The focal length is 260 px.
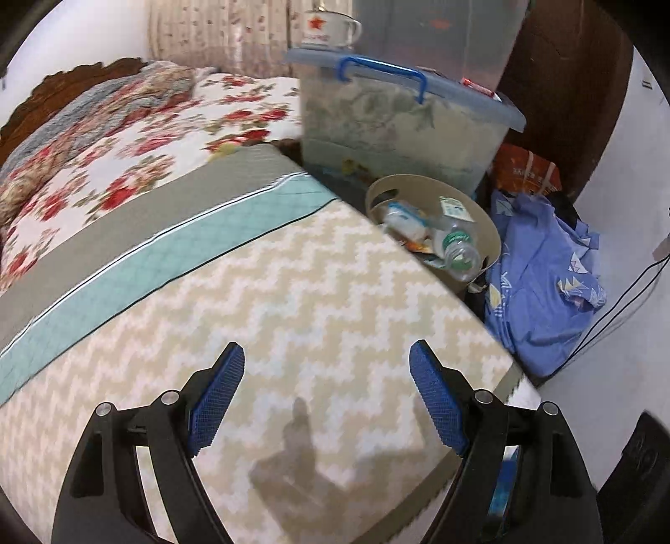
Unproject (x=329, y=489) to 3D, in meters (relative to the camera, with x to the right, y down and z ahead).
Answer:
(0.001, 0.143, 0.134)

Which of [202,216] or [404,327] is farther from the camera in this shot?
[202,216]

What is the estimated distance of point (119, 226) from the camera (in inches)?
10.96

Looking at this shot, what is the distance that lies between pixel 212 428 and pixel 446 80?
45.3 cm

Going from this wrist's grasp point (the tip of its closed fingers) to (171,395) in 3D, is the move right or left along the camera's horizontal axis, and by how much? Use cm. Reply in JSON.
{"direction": "left", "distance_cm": 5.2}

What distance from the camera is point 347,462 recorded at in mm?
148

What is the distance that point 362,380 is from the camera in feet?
0.61

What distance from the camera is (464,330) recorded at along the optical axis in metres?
0.22

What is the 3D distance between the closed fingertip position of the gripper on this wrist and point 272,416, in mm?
81

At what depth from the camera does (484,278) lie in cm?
52.0

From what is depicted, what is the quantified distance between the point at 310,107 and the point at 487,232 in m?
0.42

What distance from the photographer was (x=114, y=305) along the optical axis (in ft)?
0.65

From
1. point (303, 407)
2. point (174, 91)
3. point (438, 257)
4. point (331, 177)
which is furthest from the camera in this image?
point (174, 91)

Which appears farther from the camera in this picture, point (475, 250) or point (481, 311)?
point (481, 311)

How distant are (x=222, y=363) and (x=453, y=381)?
0.09 m

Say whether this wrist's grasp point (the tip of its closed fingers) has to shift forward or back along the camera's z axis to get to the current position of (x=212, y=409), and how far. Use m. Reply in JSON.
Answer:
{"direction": "back", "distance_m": 0.055}

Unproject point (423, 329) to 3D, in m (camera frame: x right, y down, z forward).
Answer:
(0.086, 0.043, 0.218)

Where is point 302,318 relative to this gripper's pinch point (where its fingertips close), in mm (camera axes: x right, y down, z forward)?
(-22, -3, 85)

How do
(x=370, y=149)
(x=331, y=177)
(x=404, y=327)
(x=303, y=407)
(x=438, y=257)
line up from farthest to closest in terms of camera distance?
(x=331, y=177), (x=370, y=149), (x=438, y=257), (x=404, y=327), (x=303, y=407)

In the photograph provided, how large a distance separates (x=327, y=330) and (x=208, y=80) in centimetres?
153.1

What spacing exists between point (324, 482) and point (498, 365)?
0.604 feet

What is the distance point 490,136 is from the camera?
0.31 metres

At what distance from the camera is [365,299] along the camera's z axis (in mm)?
233

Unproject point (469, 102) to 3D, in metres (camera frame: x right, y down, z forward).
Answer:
(0.212, -0.270, 0.274)

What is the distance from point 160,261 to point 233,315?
0.392 feet

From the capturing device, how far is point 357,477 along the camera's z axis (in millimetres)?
141

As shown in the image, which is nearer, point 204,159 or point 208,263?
point 208,263
